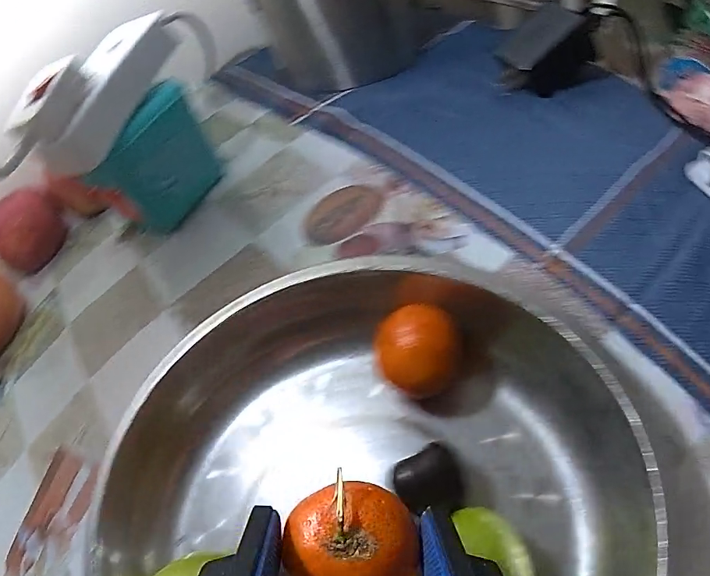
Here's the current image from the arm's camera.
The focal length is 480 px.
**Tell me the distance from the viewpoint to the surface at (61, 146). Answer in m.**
Approx. 0.219 m

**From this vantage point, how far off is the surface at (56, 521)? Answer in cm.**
Approx. 20.5 cm

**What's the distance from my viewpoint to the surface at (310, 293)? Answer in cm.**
Approx. 20.9 cm

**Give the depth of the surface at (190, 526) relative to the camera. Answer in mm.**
Approx. 185 mm

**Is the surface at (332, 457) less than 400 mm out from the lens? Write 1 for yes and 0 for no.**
1

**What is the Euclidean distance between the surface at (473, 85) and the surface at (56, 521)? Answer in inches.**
Approx. 15.5 in

